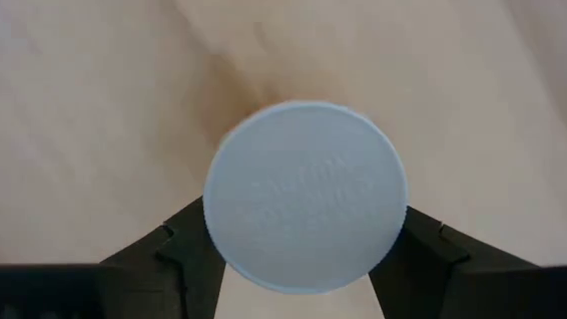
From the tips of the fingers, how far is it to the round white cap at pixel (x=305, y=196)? About 3.9 cm straight-line.
